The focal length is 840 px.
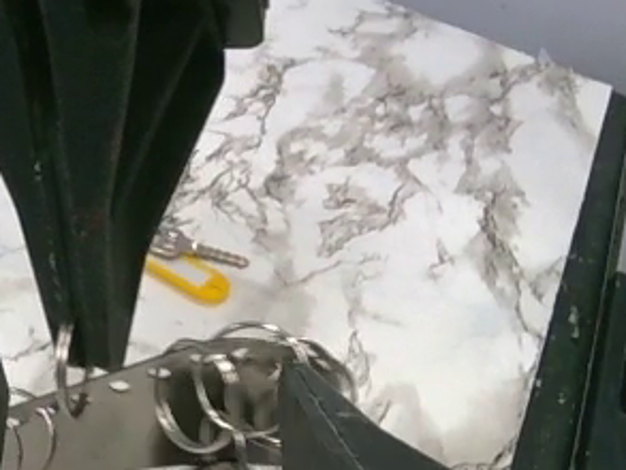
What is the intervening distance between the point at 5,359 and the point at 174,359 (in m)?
0.180

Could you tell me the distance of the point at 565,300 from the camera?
18.03 inches

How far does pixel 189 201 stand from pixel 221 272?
2.11 inches

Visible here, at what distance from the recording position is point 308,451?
118 mm

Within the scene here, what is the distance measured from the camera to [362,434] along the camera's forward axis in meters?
0.110

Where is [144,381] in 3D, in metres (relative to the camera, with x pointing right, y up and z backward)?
(-0.035, -0.030, -0.170)

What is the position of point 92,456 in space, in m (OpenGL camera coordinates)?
(-0.047, -0.048, -0.173)

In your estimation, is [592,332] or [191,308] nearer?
[191,308]

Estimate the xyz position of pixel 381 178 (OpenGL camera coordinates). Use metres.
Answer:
(0.038, 0.032, -0.498)

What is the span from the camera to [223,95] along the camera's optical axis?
1.712 feet

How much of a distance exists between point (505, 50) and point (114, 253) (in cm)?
56.7

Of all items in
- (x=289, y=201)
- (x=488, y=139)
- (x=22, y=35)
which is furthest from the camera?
(x=488, y=139)

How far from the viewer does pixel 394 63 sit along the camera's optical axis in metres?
0.618

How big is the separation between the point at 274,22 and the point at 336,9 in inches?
2.55

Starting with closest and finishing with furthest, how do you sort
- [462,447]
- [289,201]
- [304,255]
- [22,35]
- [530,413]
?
1. [22,35]
2. [462,447]
3. [530,413]
4. [304,255]
5. [289,201]

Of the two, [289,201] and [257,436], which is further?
[289,201]

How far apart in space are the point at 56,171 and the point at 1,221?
0.246 meters

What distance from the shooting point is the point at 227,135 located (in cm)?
48.9

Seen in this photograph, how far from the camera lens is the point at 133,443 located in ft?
0.566

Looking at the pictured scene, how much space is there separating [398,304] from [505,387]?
0.062m

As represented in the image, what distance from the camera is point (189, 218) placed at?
422 millimetres

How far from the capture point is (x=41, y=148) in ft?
0.504
